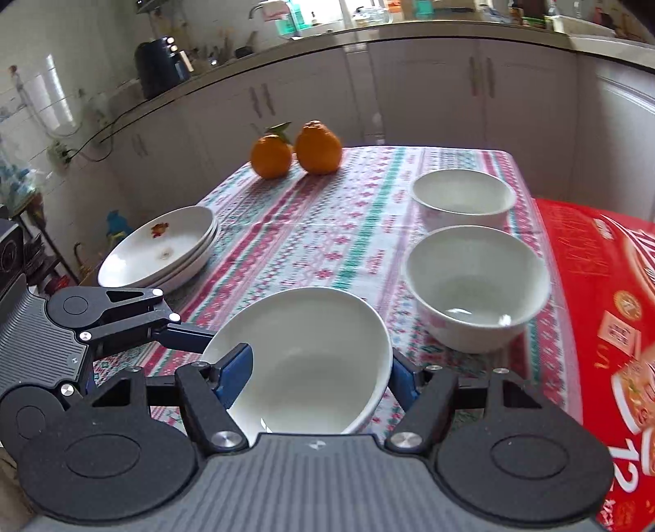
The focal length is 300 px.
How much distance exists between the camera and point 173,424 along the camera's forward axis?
0.679 ft

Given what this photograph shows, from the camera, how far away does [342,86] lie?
3.105 ft

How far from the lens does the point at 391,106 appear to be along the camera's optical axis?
0.946 meters

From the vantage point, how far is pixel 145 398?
0.069 meters

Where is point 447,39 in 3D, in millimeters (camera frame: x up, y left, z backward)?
(791, -425, -696)

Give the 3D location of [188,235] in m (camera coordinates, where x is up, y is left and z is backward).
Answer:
(0.068, 0.191, -0.421)

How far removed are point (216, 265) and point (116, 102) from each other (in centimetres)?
174.3

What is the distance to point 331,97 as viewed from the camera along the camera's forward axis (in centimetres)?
99.1

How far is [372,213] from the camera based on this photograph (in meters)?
0.379

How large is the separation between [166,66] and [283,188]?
1247 millimetres

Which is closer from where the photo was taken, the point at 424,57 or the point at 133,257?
the point at 133,257

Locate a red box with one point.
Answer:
(606,307)

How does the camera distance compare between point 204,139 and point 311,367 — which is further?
point 204,139

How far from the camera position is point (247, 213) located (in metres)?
0.459

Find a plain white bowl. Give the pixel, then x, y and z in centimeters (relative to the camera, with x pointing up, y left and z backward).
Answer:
[311,360], at (-4.5, 0.3, -16.9)

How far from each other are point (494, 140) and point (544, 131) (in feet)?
0.685

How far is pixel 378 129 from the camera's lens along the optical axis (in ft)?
3.366

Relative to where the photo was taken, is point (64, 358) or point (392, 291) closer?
point (64, 358)

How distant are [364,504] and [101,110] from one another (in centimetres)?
213.8
